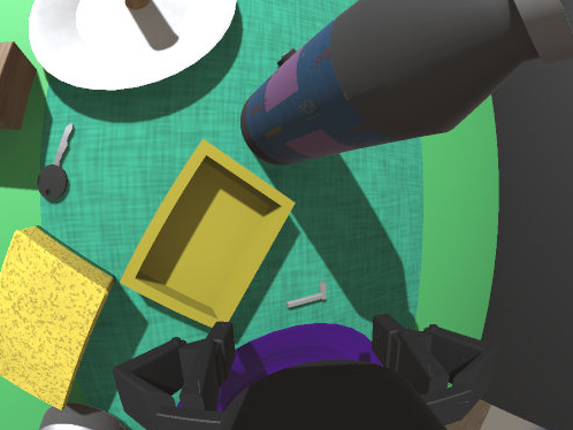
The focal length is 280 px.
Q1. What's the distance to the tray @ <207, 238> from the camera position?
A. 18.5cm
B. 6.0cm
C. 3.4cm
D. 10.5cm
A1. A.

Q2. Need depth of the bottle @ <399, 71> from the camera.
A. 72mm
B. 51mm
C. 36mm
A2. A.

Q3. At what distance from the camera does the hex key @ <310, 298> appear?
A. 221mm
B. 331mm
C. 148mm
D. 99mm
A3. A.

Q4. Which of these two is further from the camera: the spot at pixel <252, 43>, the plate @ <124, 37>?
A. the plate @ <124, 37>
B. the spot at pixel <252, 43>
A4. B.

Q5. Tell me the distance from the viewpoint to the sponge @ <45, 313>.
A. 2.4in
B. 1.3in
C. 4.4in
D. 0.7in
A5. C.

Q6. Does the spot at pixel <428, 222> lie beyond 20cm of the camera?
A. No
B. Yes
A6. B.

